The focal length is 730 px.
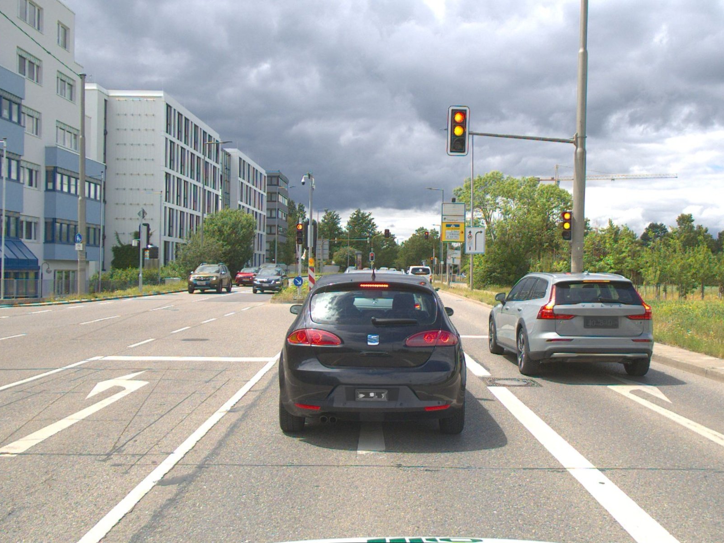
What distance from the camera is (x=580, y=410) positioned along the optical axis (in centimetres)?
795

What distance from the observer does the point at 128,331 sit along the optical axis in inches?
689

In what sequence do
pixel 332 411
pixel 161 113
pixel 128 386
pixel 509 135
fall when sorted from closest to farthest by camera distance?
pixel 332 411 < pixel 128 386 < pixel 509 135 < pixel 161 113

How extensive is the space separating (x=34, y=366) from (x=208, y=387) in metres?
3.69

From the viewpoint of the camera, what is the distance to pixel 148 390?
914 cm

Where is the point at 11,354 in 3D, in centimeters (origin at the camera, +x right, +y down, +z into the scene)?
(-624, 141, 1327)

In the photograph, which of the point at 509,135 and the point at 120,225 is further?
the point at 120,225

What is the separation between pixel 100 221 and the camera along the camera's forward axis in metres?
62.9

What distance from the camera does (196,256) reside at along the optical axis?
51466 mm

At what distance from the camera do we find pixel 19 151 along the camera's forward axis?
4965 centimetres

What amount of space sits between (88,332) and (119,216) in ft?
210

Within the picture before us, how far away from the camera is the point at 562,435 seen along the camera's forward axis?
679 cm

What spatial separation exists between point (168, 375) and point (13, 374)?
2.22 meters

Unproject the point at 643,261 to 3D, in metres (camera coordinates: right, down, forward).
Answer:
(22.84, -0.79, 58.52)

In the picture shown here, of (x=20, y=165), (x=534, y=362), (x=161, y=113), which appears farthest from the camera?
(x=161, y=113)

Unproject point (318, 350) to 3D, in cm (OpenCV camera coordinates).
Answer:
(-38, 65, 634)

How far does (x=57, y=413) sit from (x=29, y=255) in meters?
45.8

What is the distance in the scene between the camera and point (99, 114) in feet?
249

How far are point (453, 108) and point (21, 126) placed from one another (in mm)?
38581

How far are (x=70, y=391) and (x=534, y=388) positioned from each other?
19.0 ft

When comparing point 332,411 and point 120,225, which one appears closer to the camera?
point 332,411

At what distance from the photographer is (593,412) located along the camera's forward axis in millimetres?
7886

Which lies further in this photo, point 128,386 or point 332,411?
point 128,386
